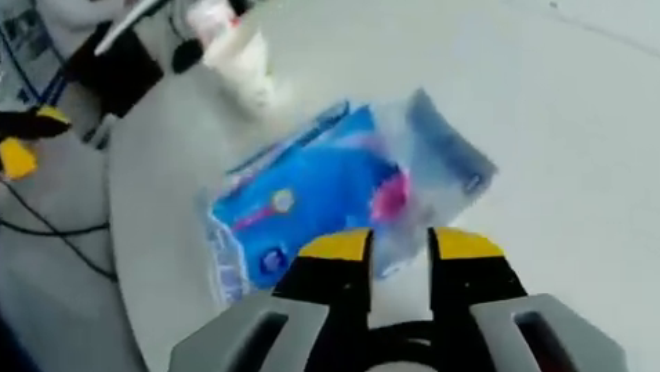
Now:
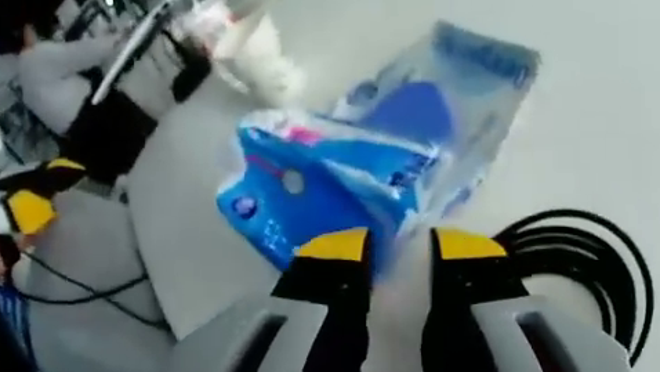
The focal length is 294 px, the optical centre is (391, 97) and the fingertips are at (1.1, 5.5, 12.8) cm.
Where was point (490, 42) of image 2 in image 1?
[454, 134]
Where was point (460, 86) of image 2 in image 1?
[414, 168]
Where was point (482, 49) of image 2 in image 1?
[445, 139]
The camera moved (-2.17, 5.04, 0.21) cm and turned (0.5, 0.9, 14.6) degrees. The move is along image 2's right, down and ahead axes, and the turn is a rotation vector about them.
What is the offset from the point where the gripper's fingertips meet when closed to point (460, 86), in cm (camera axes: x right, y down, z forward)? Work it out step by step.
In image 1: (414, 168)
Lens distortion: small
Without the rotation = (414, 168) rotated by (-0.5, -0.9, -14.6) degrees = (427, 163)
Shift in y = 163 - 86 = 77 px
Pixels from centre = 163 - 97 = 66 px
Depth = (focal length * move down - pixels from centre * move ahead) / shift = (294 * 5.04 - 66 * 0.21) / 77 = (1481.76 - 13.86) / 77 = 1467.9 / 77 = 19.1 cm
Right of the camera = (x - centre x) * depth / focal length = (460 - 391) * 19.1 / 294 = 4.5 cm
Down from the camera = (y - centre y) * depth / focal length = (86 - 97) * 19.1 / 294 = -0.7 cm
Offset = (right, down, depth) - fingertips = (4.5, -0.7, 19.1) - (1.1, 5.5, 12.8) = (3.4, -6.2, 6.3) cm
Is that point where the fingertips would close? no
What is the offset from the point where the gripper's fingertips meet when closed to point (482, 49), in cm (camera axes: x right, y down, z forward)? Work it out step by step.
In image 1: (445, 139)
Lens distortion: small
Without the rotation = (445, 139) rotated by (-0.5, -0.9, -14.6) degrees = (449, 127)
Shift in y = 127 - 49 = 78 px
Pixels from centre = 127 - 97 = 30 px
Depth = (focal length * move down - pixels from centre * move ahead) / shift = (294 * 5.04 - 30 * 0.21) / 78 = (1481.76 - 6.3) / 78 = 1475.46 / 78 = 18.9 cm
Right of the camera: about 6.1 cm
Down from the camera: about -3.3 cm
Offset = (right, down, depth) - fingertips = (6.1, -3.3, 18.9) - (1.1, 5.5, 12.8) = (5.0, -8.8, 6.1) cm
Is that point where the fingertips would close? no
